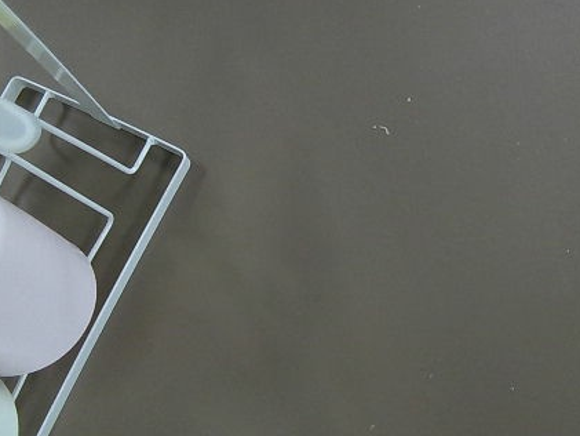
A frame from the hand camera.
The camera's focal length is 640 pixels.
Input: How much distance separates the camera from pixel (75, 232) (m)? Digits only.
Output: 0.413
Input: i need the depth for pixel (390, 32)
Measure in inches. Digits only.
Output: 17.0
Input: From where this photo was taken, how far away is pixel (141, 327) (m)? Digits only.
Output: 0.397
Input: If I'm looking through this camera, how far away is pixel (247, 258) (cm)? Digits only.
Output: 40.3
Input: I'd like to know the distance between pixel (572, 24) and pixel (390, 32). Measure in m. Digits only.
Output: 0.120
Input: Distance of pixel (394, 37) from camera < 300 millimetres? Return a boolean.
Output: false
